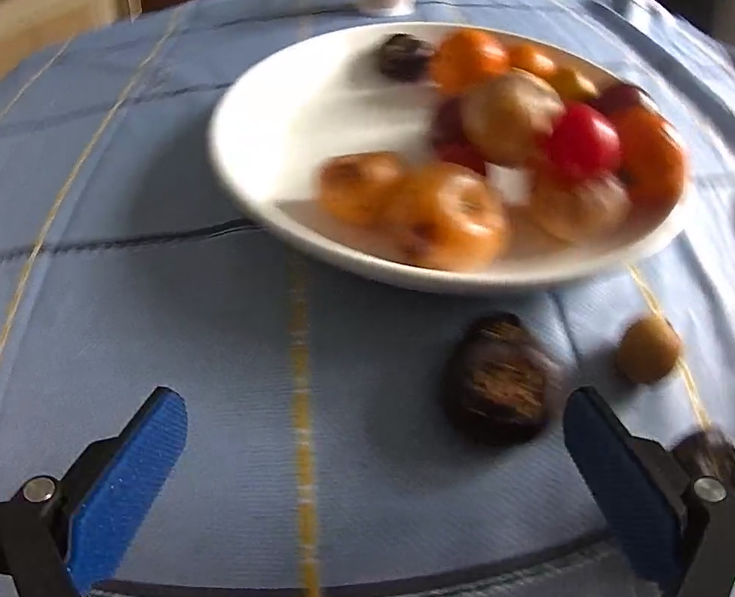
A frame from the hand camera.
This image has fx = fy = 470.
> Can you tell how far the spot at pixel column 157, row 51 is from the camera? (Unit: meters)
0.384
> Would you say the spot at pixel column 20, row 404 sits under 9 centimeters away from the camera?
No
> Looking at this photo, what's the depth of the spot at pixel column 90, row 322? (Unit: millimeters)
189
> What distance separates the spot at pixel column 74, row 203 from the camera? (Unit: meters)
0.240
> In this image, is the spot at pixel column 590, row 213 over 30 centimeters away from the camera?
No
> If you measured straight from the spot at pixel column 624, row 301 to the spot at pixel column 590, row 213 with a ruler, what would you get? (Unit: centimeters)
4.7
